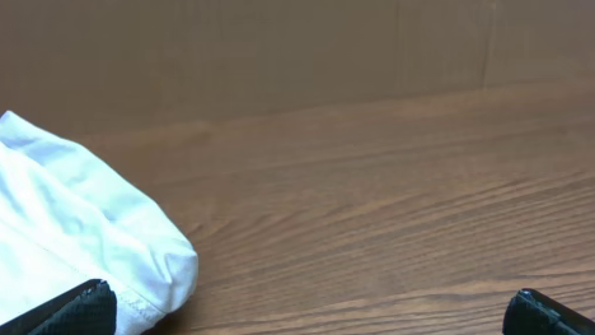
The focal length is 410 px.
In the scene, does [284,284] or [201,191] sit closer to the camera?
[284,284]

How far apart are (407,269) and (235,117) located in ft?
1.210

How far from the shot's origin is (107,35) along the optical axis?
0.532 meters

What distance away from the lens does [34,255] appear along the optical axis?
23.3 cm

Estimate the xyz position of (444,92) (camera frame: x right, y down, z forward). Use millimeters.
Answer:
(231, -118, 635)

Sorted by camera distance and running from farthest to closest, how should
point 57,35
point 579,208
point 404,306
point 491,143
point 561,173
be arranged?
point 57,35 > point 491,143 > point 561,173 > point 579,208 > point 404,306

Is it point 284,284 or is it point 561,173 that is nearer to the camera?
point 284,284

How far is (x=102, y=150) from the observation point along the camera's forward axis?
0.557 meters

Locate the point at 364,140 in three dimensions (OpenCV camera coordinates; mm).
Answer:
(85, -34, 520)

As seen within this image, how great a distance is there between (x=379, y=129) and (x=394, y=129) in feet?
0.066

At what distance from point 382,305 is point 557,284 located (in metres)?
0.133

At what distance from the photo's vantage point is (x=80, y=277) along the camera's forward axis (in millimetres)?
224

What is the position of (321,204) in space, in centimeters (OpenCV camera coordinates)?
(2.4, 3.6, 41.3)

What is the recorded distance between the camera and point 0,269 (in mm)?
219

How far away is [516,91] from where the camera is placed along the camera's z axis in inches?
24.32

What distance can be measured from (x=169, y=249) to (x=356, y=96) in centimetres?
43.1

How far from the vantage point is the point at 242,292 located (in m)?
0.323

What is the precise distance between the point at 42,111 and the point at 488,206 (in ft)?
1.899

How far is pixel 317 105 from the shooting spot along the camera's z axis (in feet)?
2.044

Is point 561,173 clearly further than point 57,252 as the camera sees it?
Yes

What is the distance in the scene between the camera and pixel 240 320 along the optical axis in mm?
301

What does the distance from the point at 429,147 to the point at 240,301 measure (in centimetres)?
29.7

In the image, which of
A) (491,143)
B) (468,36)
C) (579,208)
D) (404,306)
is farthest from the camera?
(468,36)
